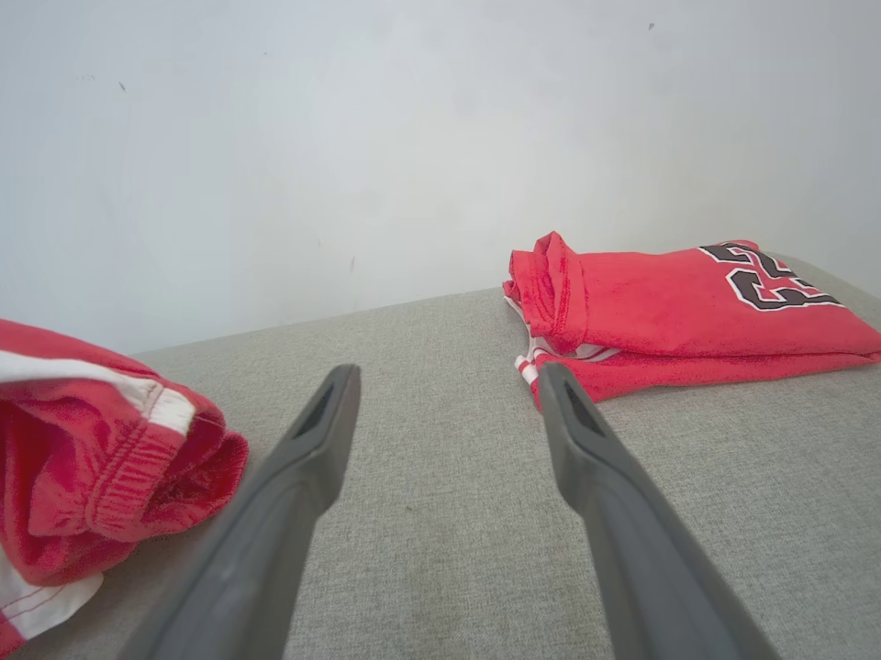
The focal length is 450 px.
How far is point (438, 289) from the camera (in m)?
0.58
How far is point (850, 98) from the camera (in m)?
0.48
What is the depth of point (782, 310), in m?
0.27
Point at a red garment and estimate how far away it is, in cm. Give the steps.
Location: (699, 314)
Endpoints: (522, 316), (855, 316)
Span in pixels = 855 - 522 = 333 px
True span ≈ 19.6 cm
Distance from the camera = focal length * true span / span in pixels = 450 * 19.6 / 333 = 26.5 cm
